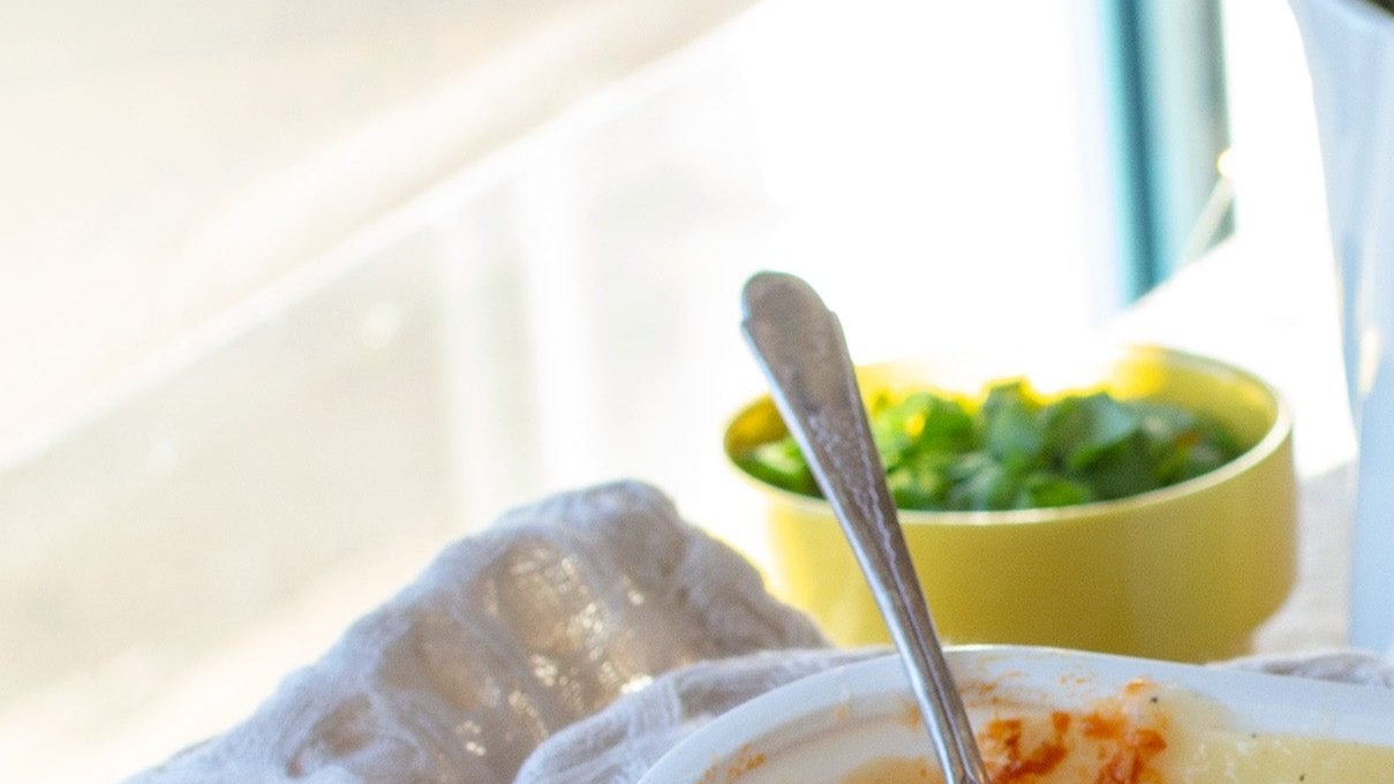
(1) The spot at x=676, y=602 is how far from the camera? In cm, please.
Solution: roughly 80.0 cm
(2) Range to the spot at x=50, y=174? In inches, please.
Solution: roughly 44.6 in
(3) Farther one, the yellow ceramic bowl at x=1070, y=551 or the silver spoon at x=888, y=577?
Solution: the yellow ceramic bowl
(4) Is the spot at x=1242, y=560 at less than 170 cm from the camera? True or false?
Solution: true
